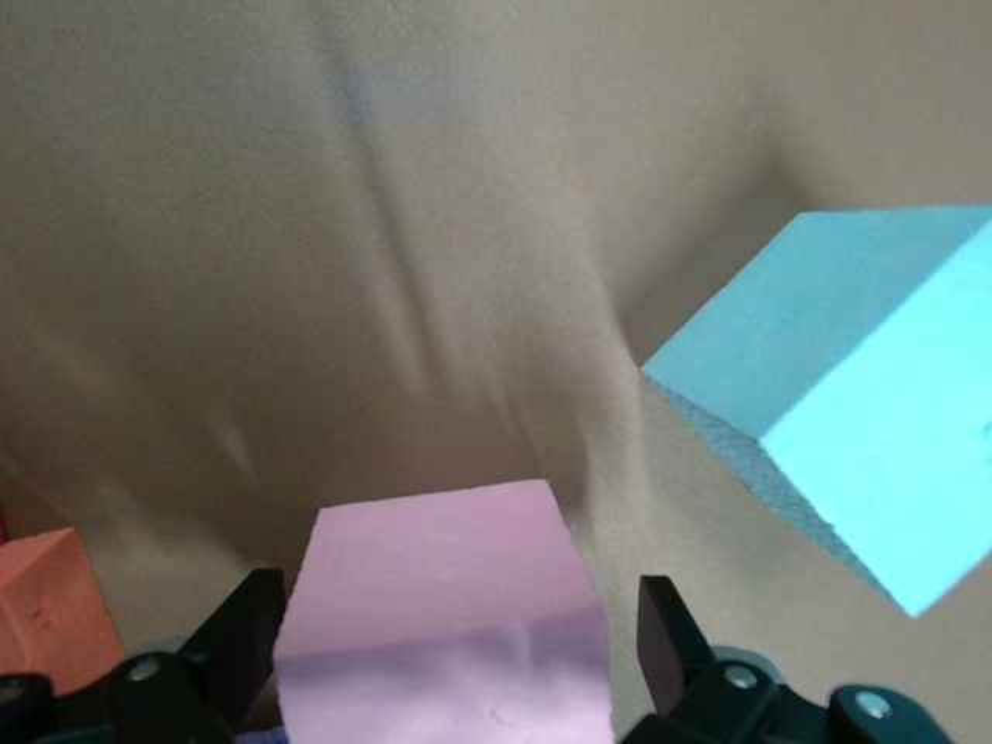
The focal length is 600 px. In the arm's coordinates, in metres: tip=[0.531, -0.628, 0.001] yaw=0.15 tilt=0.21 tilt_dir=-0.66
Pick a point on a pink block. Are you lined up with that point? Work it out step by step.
Pink block: pixel (440, 605)
Going straight down, the gripper lands at: (460, 586)
Offset right in the image ≈ -0.007 m
Offset up in the image ≈ 0.027 m, ignoring height (the point only appears below the landing spot because of the viewpoint)
Image right, in the arm's axes = (cos(yaw), sin(yaw)) = (cos(0.15), sin(0.15)) = (0.989, 0.149)
Image up, in the arm's axes = (-sin(yaw), cos(yaw)) = (-0.149, 0.989)
Move = offset right × image right + offset up × image up = -0.007 × (0.989, 0.149) + 0.027 × (-0.149, 0.989) = (-0.011, 0.026) m
Goal = tip + move = (0.531, -0.628) + (-0.011, 0.026) = (0.520, -0.602) m
Distance to move = √((-0.011)² + 0.026²) = 0.028 m
Lined up (within 0.02 m)? 0.028 ≥ 0.02, so no
